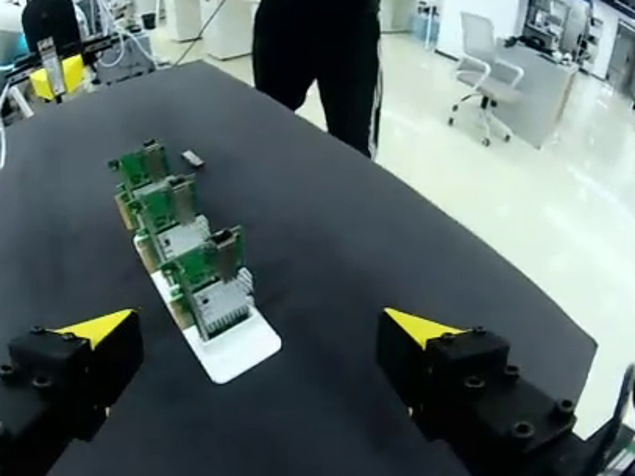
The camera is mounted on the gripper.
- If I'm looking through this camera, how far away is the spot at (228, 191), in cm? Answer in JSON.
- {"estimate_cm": 46.8}
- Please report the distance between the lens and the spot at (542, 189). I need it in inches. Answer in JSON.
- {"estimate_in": 75.3}
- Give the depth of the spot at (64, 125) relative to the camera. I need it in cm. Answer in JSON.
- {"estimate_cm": 56.7}
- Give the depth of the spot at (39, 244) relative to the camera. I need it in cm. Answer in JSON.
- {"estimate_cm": 35.6}
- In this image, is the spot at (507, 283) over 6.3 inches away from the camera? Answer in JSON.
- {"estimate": true}
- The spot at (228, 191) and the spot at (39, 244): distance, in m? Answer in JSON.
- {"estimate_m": 0.306}
